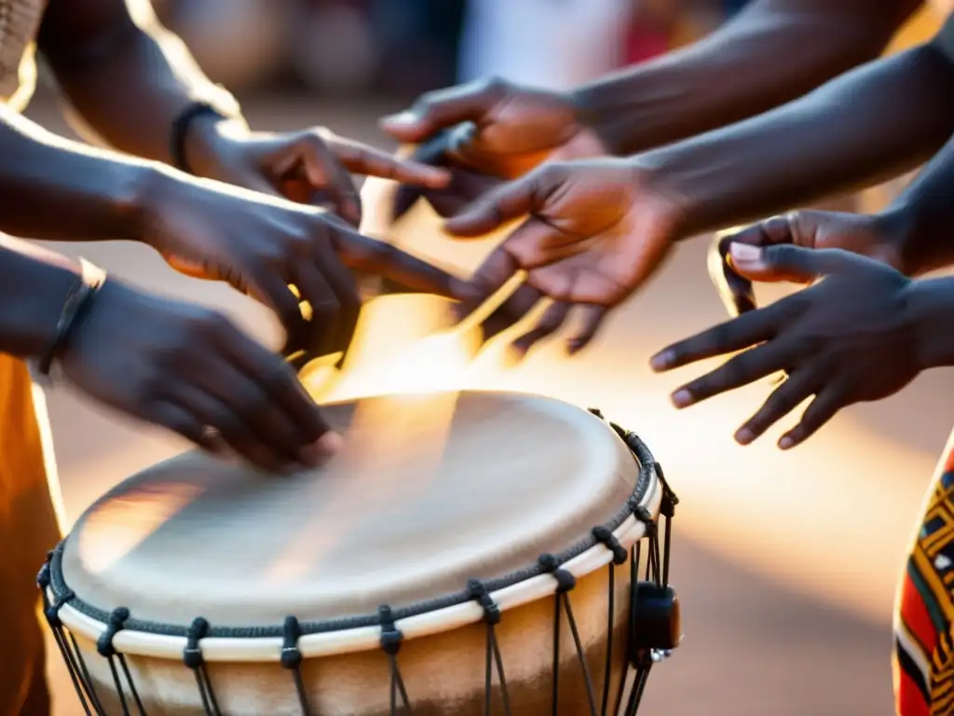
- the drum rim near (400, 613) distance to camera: 779 millimeters
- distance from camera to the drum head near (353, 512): 853 millimeters
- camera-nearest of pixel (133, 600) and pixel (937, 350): pixel (133, 600)
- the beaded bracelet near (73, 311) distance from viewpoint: 816 millimeters
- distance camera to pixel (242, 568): 807 millimeters
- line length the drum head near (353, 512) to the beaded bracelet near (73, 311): 185 millimeters
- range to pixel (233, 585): 794 millimeters
